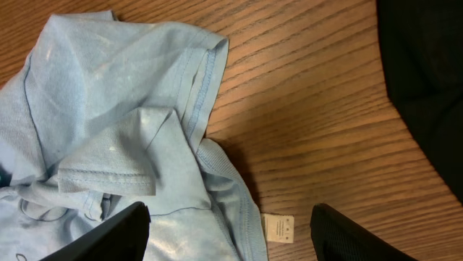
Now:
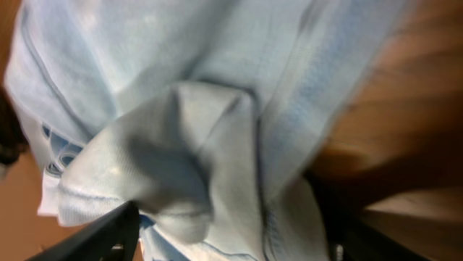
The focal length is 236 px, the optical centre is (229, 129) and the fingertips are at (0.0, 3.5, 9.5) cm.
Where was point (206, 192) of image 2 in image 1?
[154, 167]
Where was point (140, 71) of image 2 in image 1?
[119, 102]
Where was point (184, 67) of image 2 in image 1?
[140, 100]
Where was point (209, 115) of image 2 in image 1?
[158, 120]
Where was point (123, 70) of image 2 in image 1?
[108, 102]
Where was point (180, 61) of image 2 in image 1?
[139, 97]
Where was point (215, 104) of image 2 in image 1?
[161, 114]
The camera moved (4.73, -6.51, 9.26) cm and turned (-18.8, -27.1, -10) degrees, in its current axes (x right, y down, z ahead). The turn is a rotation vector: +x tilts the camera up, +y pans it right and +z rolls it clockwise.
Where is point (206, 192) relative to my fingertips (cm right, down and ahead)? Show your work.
Match in image 1: (154, 167)
Lens distortion: small
Corrected for the turn = (154, 167) rotated by (18.8, 27.1, 10) degrees = (270, 84)
Shift in y = 84 - 192 = -108 px
Pixels from centre = 84 - 129 = -45 px
Depth = (focal length × move down - pixels from centre × move ahead) / shift = (236 × (-6.51) - (-45) × 9.26) / (-108) = (-1536.36 - (-416.7)) / (-108) = -1119.66 / (-108) = 10.4 cm
Right of the camera = (x - centre x) × depth / focal length = (206 - 229) × 10.4 / 236 = -1.0 cm
Down from the camera = (y - centre y) × depth / focal length = (192 - 129) × 10.4 / 236 = 2.8 cm
Offset = (right, down, depth) - fingertips = (-1.0, 2.8, 10.4) - (0.0, 3.5, 9.5) = (-1.0, -0.7, 0.9) cm
Is that point where the fingertips would close? maybe
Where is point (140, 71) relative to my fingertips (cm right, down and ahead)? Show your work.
Match in image 1: (119, 102)
Lens distortion: small
Corrected for the turn = (119, 102) rotated by (18.8, 27.1, 10) degrees = (247, 13)
Shift in x = 247 - 140 = 107 px
Pixels from centre = 247 - 229 = 18 px
Depth = (focal length × move right - pixels from centre × move ahead) / shift = (236 × 4.73 - 18 × 9.26) / 107 = (1116.28 - 166.68) / 107 = 949.6 / 107 = 8.9 cm
Right of the camera = (x - centre x) × depth / focal length = (140 - 229) × 8.9 / 236 = -3.4 cm
Down from the camera = (y - centre y) × depth / focal length = (71 - 129) × 8.9 / 236 = -2.2 cm
Offset = (right, down, depth) - fingertips = (-3.4, -2.2, 8.9) - (0.0, 3.5, 9.5) = (-3.4, -5.7, -0.6) cm
Is that point where the fingertips would close? no
